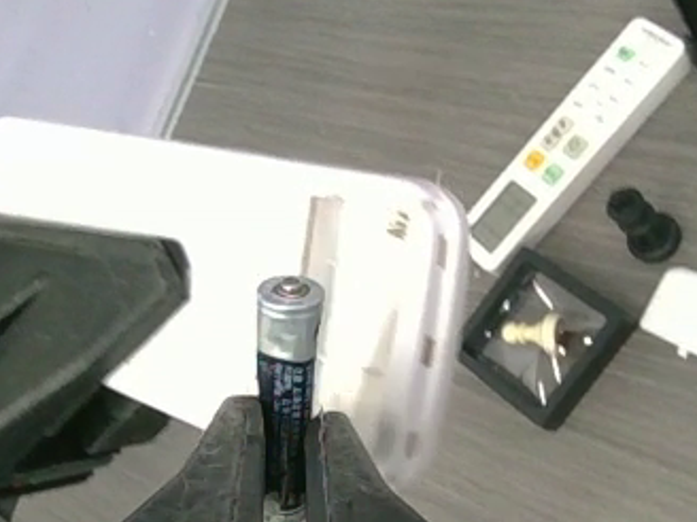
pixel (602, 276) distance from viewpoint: 47.5 cm
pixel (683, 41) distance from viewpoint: 47.3 cm
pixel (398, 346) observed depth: 14.9 cm
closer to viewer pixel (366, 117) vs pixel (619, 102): pixel (619, 102)
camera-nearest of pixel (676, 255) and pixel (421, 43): pixel (676, 255)
